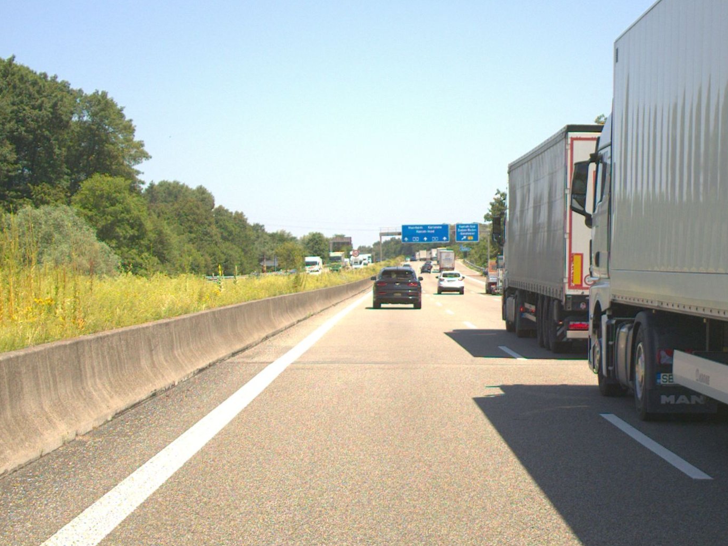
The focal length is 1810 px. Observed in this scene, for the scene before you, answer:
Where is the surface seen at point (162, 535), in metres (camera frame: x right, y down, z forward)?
(-1.14, 1.49, 10.35)

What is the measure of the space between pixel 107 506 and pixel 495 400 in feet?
32.4

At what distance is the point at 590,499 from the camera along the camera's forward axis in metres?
12.0

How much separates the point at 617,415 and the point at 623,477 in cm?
553

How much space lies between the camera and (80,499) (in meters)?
12.0

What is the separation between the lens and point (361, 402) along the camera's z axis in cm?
2052

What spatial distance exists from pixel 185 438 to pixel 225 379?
8.45 metres

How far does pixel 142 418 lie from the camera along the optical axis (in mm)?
18340

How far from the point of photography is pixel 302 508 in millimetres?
11593

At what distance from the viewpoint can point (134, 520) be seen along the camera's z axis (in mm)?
10987

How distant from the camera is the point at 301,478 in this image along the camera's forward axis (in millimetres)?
13171

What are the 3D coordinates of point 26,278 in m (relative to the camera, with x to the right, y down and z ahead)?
(-3.84, 0.06, 20.79)

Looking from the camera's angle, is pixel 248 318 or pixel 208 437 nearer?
pixel 208 437

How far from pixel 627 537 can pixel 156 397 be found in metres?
10.5

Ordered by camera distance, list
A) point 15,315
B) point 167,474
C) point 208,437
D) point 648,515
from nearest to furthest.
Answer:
1. point 648,515
2. point 167,474
3. point 208,437
4. point 15,315

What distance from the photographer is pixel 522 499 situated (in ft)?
39.5

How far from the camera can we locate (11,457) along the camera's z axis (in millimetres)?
13049

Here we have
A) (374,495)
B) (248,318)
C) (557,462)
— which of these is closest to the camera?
(374,495)

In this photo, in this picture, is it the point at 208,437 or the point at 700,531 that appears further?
the point at 208,437

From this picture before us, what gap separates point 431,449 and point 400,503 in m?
3.70

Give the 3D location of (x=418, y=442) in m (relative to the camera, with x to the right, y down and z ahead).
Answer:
(0.48, 1.48, 15.90)

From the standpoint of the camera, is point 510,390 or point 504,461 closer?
point 504,461

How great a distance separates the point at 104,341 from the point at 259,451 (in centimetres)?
353
